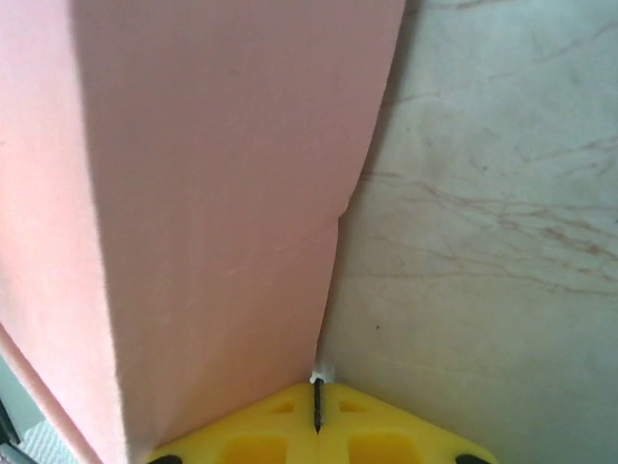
> How far off is the surface at (503, 66) from the surface at (433, 213), in centimeters? A rough figure will do. Answer in JSON.
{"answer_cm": 2}
> Give the 3D distance separating the surface at (575, 434) and the surface at (368, 369). In centimeters, please. A rough figure will do. Answer in JSON.
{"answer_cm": 4}
> Need depth of the surface at (213, 364) from the camera. In centimeters, please. A rough figure will do. Answer in JSON.
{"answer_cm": 7}
> What's the range from the camera to the surface at (503, 66), in centimeters? A rough figure will do. Answer in JSON.
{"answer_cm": 5}
> Work out how far the surface at (575, 434) is from the camera's viewpoint. In centimeters, please. A rough figure will do. Answer in JSON.
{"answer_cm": 6}
> Could you estimate how much farther the surface at (368, 369) is from the camera than the surface at (218, 152), in centimeters? A rough figure will do. Answer in JSON.
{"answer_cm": 4}
> What's the camera depth reading for the surface at (433, 213), in centimeters? A rough figure will do. Answer in JSON.
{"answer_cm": 7}
